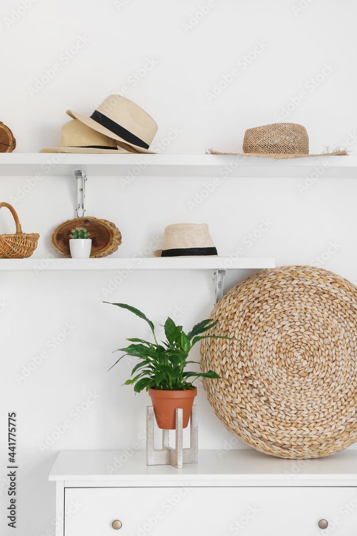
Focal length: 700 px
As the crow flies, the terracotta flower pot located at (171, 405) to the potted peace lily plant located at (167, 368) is 0.1 meters.
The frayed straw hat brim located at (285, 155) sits 1.9 meters from the camera.
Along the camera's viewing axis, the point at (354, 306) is 1.9 meters out.
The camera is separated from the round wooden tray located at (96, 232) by 1.9 meters.
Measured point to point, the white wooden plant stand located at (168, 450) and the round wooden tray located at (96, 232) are 0.6 meters apart.
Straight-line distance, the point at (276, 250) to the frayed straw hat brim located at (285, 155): 0.3 meters.
